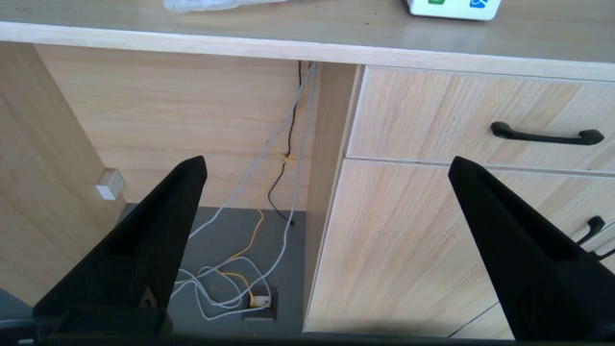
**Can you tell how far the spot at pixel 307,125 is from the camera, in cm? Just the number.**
104.7

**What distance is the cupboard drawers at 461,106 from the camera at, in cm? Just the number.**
35.7

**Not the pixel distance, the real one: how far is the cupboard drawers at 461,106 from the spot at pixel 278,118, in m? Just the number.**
0.748

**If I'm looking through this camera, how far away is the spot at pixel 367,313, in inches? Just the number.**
33.0

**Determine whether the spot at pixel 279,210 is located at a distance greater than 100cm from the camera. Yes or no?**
Yes.

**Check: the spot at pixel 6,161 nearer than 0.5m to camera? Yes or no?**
No.

